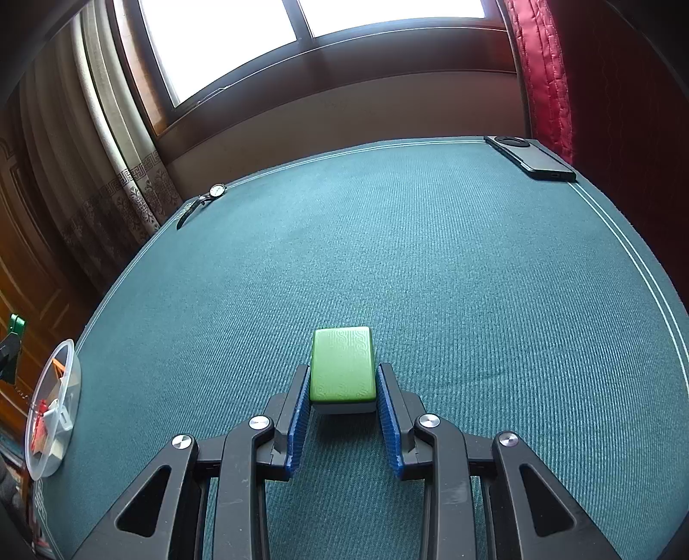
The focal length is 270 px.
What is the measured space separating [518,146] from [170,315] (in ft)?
1.616

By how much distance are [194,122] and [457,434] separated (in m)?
0.879

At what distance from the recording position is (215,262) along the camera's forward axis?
25.9 centimetres

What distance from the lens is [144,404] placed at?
15.4 cm

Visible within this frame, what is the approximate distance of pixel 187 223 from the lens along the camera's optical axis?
0.407 m

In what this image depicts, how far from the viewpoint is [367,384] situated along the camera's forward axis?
0.109 meters

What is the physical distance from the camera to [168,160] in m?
0.645

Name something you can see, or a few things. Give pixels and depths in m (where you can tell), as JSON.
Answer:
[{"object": "green-backed tile", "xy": [343, 371], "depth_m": 0.114}, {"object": "dark phone", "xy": [532, 157], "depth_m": 0.243}, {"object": "green table mat", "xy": [431, 259], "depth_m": 0.176}, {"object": "bowl", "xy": [56, 409]}]

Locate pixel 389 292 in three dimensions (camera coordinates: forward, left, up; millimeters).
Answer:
(166, -28, 6)

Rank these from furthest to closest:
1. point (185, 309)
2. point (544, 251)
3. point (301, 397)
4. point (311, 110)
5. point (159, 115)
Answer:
point (159, 115), point (311, 110), point (185, 309), point (544, 251), point (301, 397)

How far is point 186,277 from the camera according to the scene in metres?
0.261

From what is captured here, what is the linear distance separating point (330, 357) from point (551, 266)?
0.162 m

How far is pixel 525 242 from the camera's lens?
16.4cm

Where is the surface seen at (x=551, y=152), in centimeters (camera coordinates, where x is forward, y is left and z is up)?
(27.3, -32.5, 23.7)

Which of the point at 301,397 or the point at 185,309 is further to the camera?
the point at 185,309

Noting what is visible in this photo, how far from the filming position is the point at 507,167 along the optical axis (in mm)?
251

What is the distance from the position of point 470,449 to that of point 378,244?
0.165 metres

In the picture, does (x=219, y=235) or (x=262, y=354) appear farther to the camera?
(x=219, y=235)
